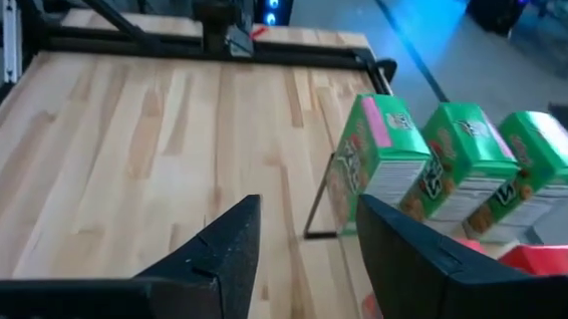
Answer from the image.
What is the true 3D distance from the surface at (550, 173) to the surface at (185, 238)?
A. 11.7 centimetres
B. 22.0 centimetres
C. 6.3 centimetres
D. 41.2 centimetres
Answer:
D.
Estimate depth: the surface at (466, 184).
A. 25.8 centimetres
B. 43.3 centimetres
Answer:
A.
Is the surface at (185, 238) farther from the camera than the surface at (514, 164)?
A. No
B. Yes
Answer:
B.
